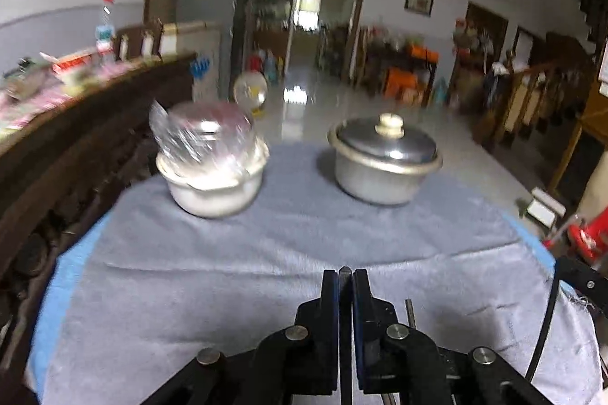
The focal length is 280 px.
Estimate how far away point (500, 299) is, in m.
0.367
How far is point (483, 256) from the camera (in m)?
0.444
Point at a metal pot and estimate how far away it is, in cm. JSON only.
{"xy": [385, 159], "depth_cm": 45.8}
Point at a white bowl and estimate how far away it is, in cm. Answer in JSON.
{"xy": [207, 196], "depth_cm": 37.2}
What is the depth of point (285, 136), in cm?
221.8
